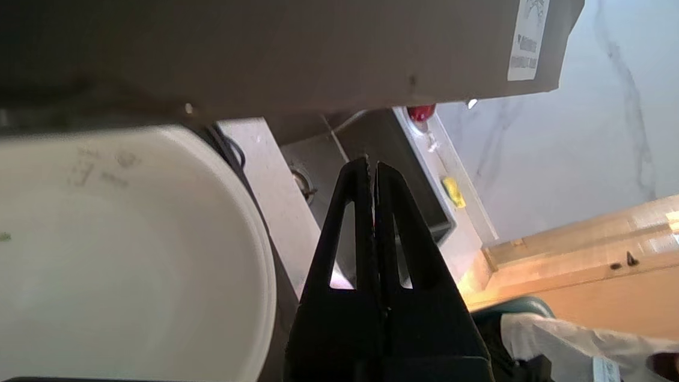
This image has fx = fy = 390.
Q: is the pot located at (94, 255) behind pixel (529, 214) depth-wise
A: Nope
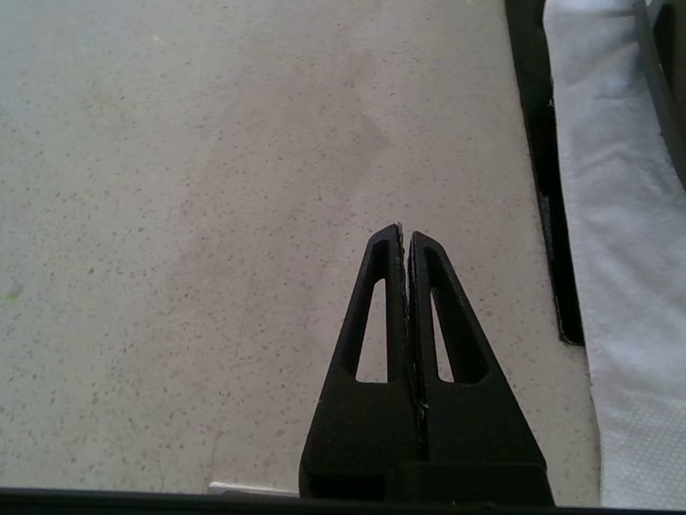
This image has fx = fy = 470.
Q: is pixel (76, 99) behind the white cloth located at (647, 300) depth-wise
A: Yep
